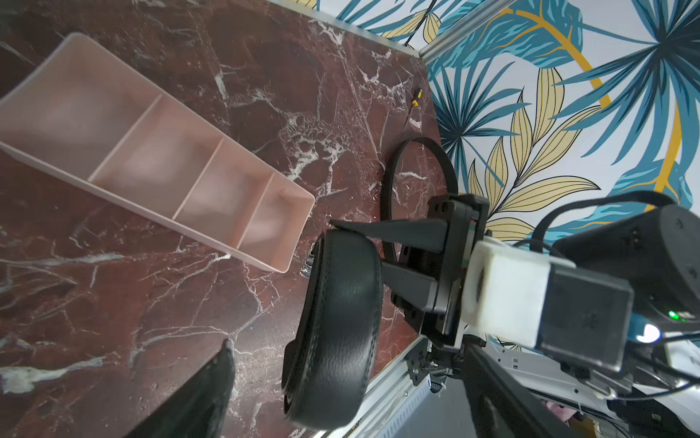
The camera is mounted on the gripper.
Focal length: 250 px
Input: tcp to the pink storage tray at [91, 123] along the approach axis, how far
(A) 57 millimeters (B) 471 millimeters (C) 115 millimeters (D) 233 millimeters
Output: D
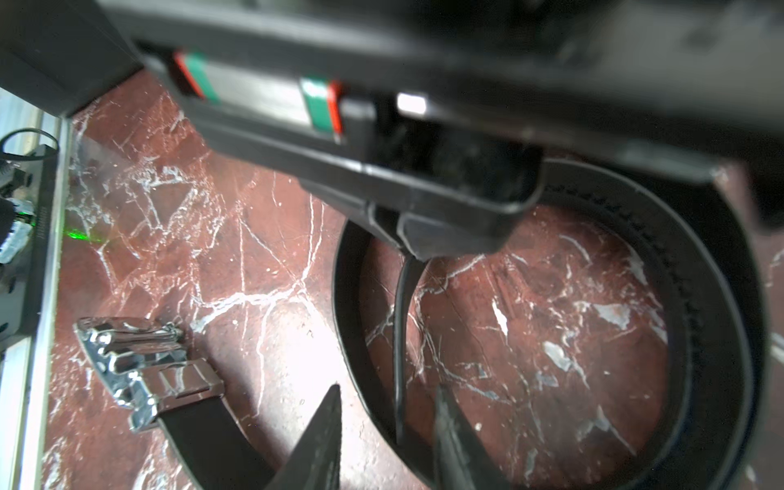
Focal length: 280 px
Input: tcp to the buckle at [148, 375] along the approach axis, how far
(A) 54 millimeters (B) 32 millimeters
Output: B
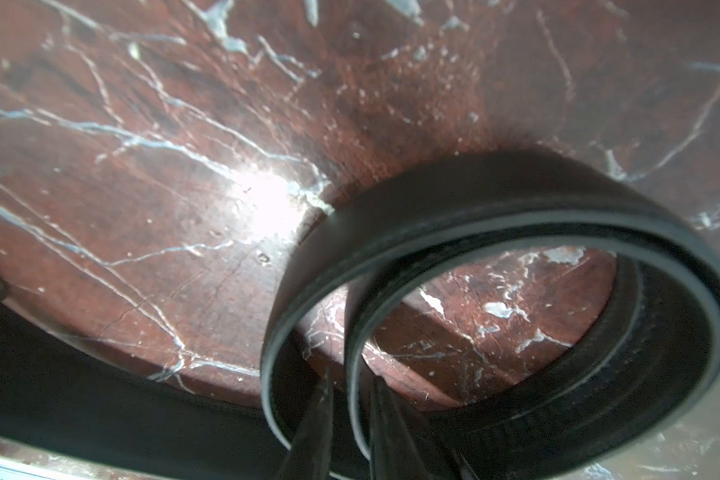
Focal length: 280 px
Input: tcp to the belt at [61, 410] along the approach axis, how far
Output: 11 millimeters
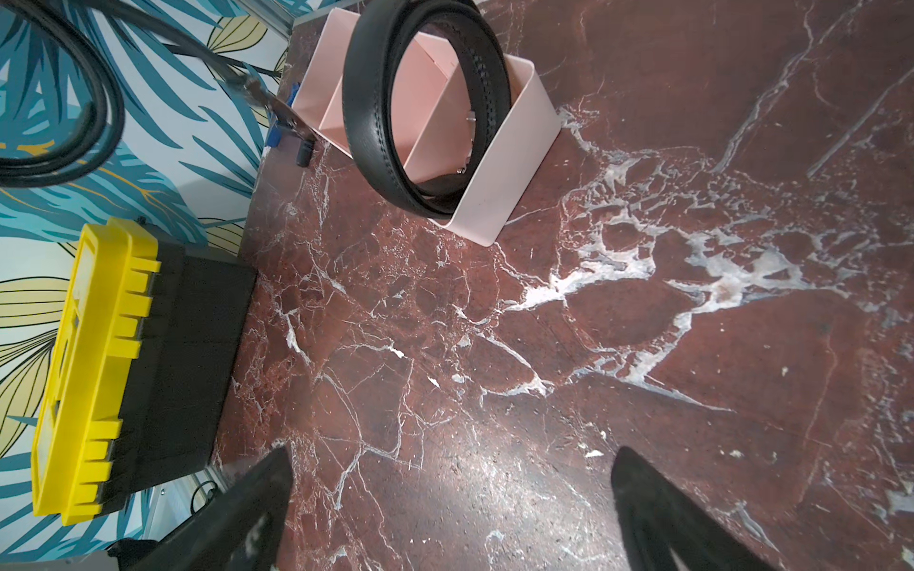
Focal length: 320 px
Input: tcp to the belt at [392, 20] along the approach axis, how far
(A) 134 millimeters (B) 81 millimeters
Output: A
